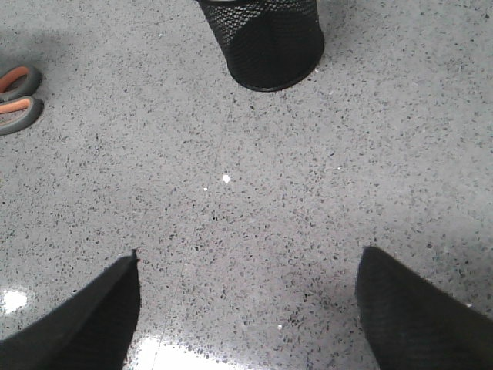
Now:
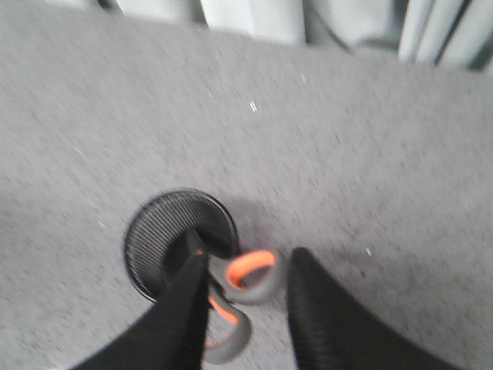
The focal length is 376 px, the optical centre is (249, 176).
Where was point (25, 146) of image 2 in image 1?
out of view
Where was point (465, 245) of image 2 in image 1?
out of view
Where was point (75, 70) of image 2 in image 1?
out of view
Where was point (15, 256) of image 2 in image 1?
[79, 76]
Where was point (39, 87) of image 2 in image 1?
out of view
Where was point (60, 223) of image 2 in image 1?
[121, 41]
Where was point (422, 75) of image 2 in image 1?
out of view
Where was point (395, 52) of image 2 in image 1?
out of view
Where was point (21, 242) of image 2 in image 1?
[84, 63]
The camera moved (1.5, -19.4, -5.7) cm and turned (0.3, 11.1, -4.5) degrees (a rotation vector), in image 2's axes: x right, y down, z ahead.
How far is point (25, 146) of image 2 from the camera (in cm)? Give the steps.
Match in image 1: out of view, so can't triangulate
Depth by eye: about 44.6 cm
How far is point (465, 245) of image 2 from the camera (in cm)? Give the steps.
Match in image 1: out of view, so can't triangulate
Depth by eye: about 36.7 cm
